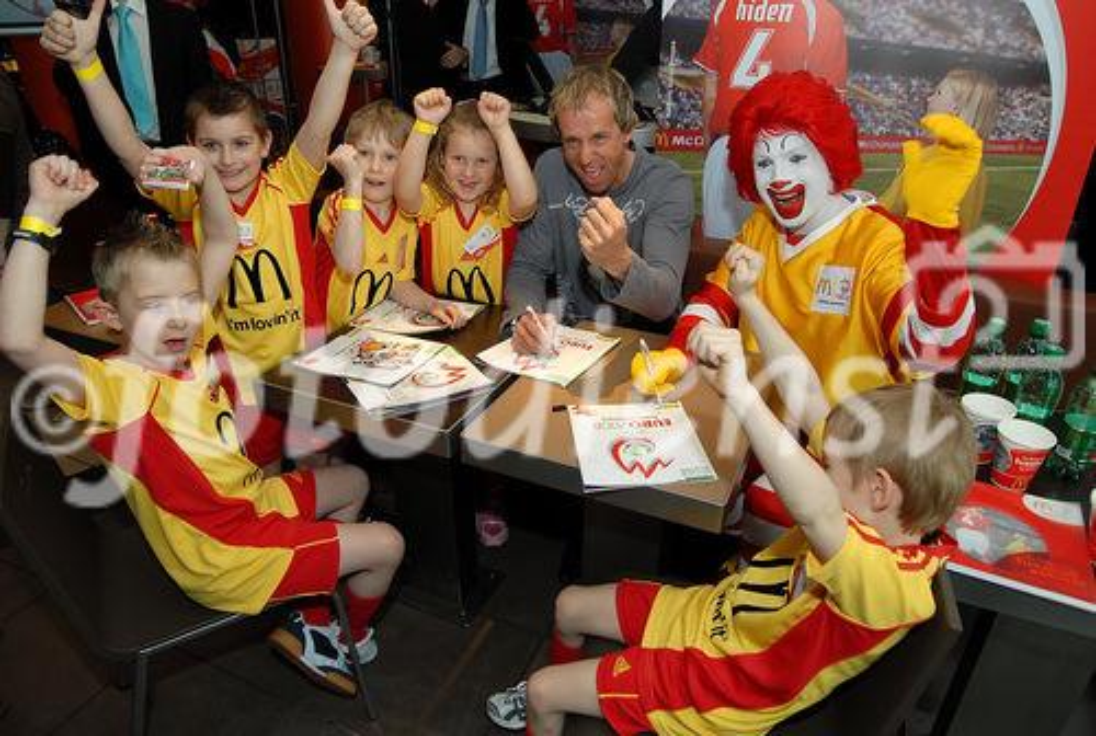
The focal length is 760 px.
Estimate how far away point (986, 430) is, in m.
1.606
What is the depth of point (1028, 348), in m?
1.898
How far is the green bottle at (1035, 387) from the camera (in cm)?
184.5
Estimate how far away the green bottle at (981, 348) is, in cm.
190.2
